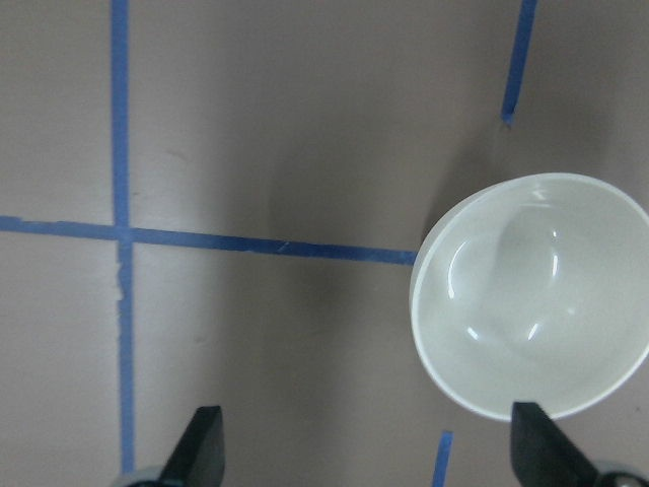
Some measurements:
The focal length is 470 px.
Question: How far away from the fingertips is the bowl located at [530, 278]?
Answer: 8.6 inches

